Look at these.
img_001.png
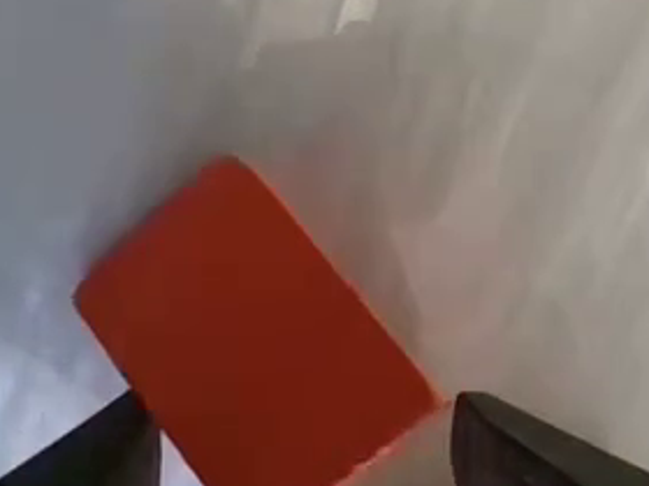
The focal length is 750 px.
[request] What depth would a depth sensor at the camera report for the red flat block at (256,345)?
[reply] About 9.2 centimetres
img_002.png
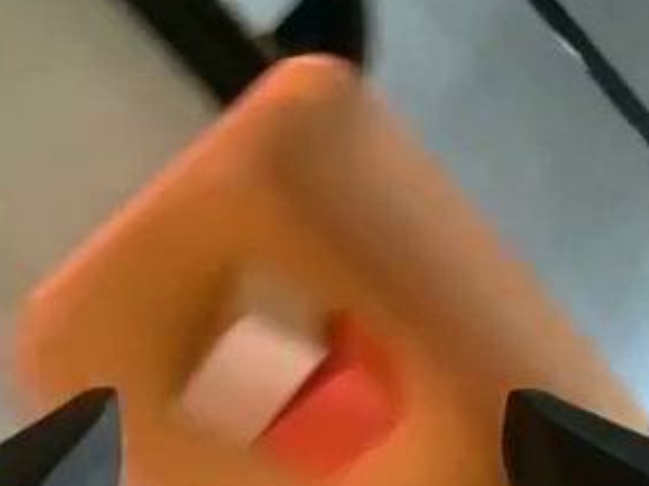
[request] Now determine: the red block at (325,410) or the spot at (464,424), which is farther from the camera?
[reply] The spot at (464,424)
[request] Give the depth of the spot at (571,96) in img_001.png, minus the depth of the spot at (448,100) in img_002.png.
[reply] -141.8 centimetres
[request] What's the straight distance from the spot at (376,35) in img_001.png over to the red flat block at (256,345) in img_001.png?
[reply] About 4.3 centimetres
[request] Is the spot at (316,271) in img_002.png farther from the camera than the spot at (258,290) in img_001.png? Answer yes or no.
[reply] Yes
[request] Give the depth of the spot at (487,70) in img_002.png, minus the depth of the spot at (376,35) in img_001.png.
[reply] 149.7 centimetres
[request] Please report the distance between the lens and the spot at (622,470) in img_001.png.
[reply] About 8.0 centimetres
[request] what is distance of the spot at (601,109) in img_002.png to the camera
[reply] About 173.3 centimetres
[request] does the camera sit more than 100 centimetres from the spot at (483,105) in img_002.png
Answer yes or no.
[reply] Yes
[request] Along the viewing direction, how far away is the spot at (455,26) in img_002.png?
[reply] About 158.4 centimetres
